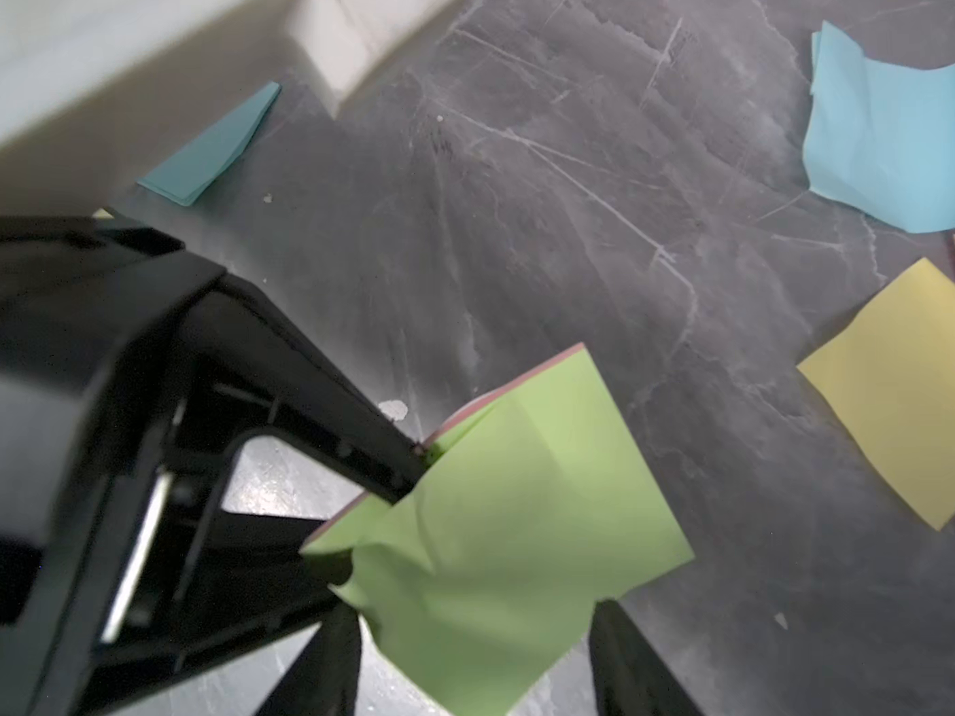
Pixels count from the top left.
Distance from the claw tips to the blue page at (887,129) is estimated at 26.3 cm.
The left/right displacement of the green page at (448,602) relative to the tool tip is 0.3 cm to the left.
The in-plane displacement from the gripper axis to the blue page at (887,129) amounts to 18.8 cm to the right and 8.6 cm up.
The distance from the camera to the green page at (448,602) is 10.7 cm.
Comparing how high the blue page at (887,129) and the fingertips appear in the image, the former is higher.
